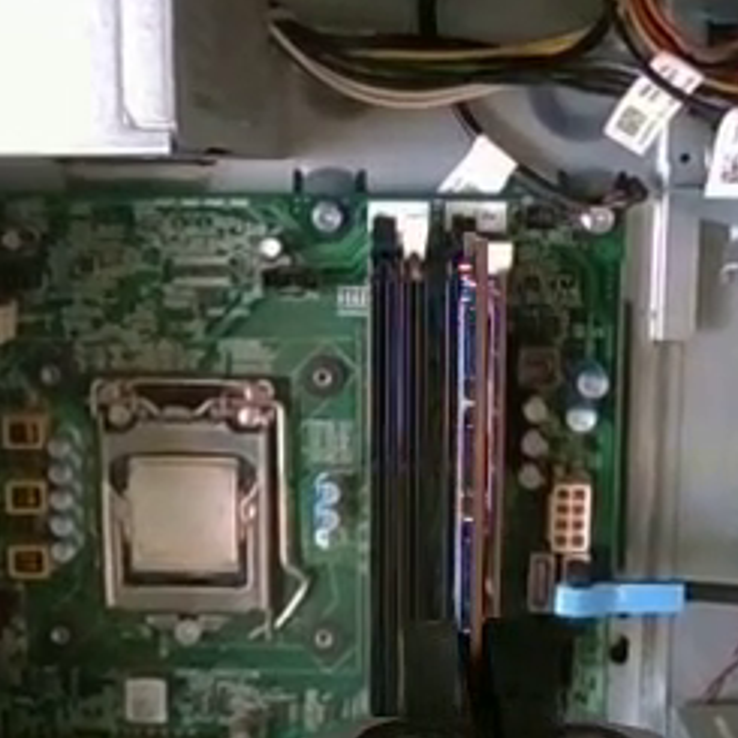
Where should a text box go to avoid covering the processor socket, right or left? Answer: Right
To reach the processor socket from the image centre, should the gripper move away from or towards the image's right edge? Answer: Away from
